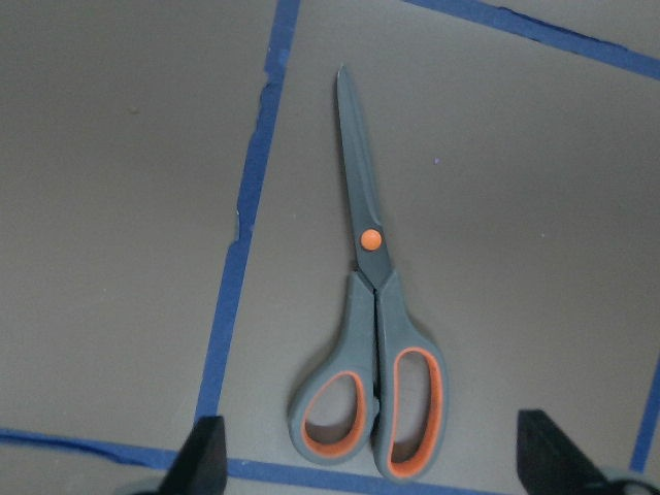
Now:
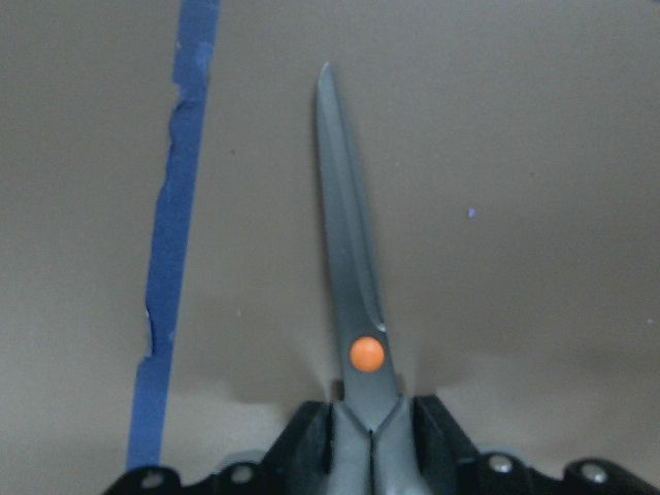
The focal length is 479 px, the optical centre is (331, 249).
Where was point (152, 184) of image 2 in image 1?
[247, 131]
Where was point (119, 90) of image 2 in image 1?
[232, 74]
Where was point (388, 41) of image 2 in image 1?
[390, 56]
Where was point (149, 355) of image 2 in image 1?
[236, 239]
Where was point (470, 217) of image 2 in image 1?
[435, 163]
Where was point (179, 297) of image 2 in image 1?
[258, 203]
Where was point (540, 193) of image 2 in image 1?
[476, 151]
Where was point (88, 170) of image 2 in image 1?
[209, 121]
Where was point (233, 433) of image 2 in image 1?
[285, 294]
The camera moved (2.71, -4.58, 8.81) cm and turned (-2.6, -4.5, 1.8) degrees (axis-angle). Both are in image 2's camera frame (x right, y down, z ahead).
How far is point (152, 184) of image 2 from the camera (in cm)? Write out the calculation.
In image 1: (247, 131)
Lens distortion: small
With the camera's turn undone = (247, 131) rotated by (2.6, 4.5, -1.8) degrees = (281, 111)
Shift in x = 281 - 152 = 129 px
Pixels from centre = 281 - 331 = -50 px
Depth = (focal length * move right - pixels from centre * move ahead) / shift = (479 * 2.71 - (-50) * 8.81) / 129 = (1298.09 - (-440.5)) / 129 = 1738.59 / 129 = 13.5 cm
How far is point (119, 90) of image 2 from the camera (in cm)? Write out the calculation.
In image 1: (232, 74)
Lens distortion: small
With the camera's turn undone = (232, 74) rotated by (2.6, 4.5, -1.8) degrees = (264, 54)
Shift in x = 264 - 119 = 145 px
Pixels from centre = 264 - 331 = -67 px
Depth = (focal length * move right - pixels from centre * move ahead) / shift = (479 * 2.71 - (-67) * 8.81) / 145 = (1298.09 - (-590.27)) / 145 = 1888.36 / 145 = 13.0 cm
